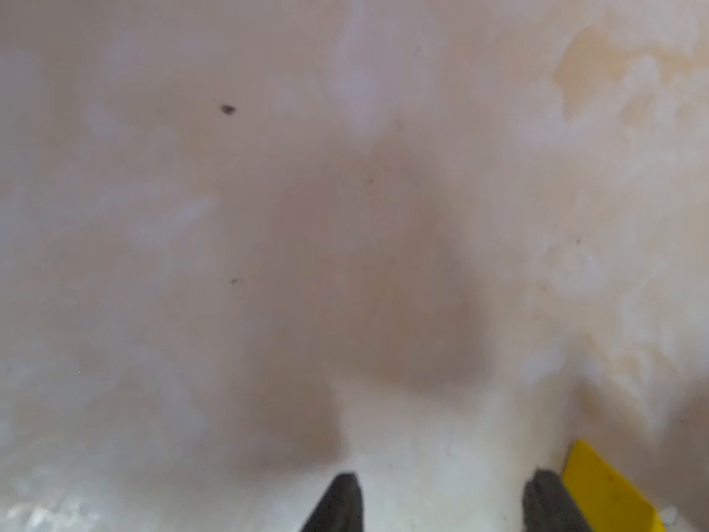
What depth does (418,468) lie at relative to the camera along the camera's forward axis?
114 mm

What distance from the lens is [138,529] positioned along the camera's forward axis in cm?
10.8

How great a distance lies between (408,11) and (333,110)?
0.97 inches

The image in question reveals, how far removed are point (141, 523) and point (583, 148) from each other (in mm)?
117

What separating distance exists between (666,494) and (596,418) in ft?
0.104

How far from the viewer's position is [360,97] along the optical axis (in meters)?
0.100

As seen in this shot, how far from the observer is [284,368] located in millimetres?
107

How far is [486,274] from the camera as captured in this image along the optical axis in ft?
0.358

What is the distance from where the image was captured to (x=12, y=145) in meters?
0.095

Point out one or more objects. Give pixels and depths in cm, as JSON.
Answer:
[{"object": "bench", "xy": [184, 89], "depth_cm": 9.7}]

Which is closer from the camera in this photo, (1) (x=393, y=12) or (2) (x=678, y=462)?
(1) (x=393, y=12)

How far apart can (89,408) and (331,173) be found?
60mm

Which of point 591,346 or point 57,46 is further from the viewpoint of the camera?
point 591,346

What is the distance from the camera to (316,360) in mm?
107

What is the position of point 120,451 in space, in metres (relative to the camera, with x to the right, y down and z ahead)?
(-0.042, 0.032, 0.106)

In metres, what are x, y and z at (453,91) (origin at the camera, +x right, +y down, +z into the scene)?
(0.022, -0.035, 0.102)

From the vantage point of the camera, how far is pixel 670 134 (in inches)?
4.30
